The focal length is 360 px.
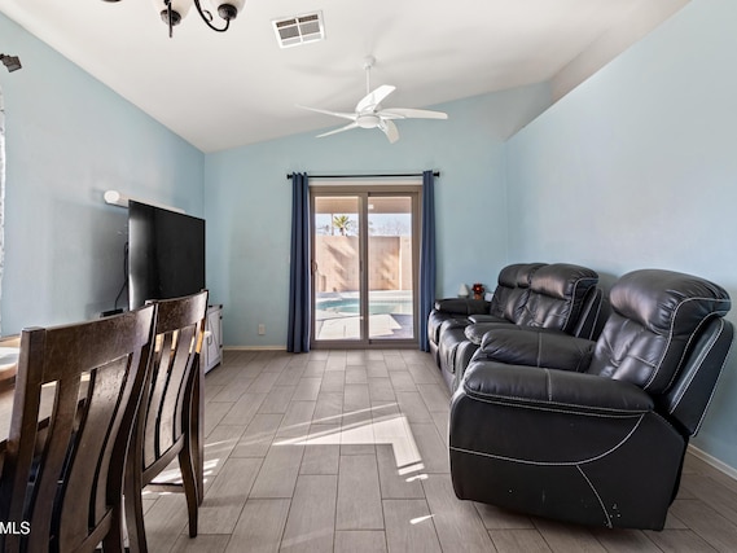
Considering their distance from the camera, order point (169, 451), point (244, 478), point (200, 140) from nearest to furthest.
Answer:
point (169, 451) → point (244, 478) → point (200, 140)

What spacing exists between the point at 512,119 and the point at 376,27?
2582 mm

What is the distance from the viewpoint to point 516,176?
4388 millimetres

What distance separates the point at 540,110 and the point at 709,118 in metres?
2.81

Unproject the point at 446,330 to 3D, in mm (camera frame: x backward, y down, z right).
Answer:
(-3176, 475, 672)

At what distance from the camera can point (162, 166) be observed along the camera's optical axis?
3575 mm

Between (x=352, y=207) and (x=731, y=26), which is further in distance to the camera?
(x=352, y=207)

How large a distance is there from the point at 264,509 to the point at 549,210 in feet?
11.6

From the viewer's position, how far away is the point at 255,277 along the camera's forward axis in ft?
15.2

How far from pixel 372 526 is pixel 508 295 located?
2765 millimetres

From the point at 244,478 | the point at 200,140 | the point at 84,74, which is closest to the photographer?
the point at 244,478

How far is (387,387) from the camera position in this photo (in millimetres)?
3281

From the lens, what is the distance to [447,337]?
300 centimetres

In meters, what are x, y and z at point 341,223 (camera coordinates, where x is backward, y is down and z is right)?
(-4.73, -0.70, -0.37)

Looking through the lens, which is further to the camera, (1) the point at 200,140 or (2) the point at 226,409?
(1) the point at 200,140

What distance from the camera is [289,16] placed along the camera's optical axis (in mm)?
2378

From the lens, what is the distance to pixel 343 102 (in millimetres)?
3919

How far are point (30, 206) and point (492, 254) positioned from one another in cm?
446

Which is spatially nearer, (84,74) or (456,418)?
(456,418)

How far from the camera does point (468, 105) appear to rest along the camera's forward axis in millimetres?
4627

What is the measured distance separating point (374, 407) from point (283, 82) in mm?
2948

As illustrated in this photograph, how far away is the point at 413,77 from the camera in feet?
12.1

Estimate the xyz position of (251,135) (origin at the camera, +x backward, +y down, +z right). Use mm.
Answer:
(-4309, -1717, -1425)
